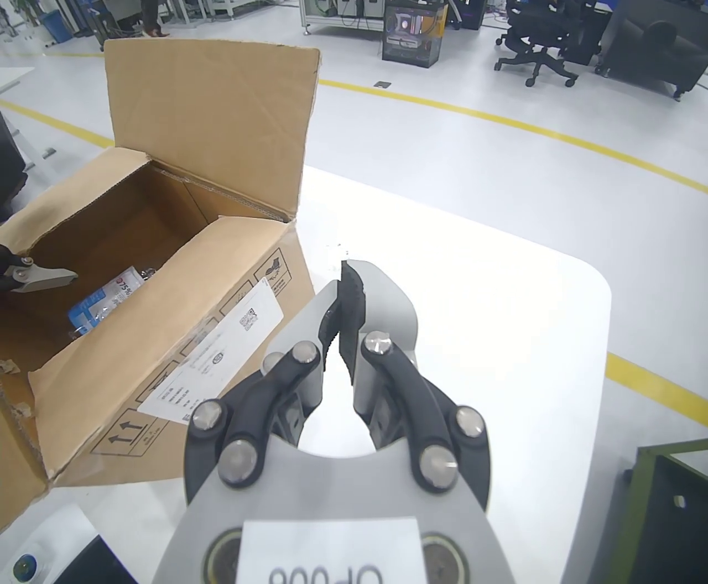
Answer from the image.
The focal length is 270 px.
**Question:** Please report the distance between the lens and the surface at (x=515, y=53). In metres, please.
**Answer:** about 2.339 metres

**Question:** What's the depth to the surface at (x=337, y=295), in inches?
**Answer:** about 4.5 inches

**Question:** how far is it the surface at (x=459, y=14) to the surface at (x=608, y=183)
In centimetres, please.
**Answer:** about 284.3 centimetres

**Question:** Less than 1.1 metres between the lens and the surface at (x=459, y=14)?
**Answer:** no

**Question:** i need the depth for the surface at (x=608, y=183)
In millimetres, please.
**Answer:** about 1347 millimetres

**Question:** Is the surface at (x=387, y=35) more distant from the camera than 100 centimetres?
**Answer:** yes

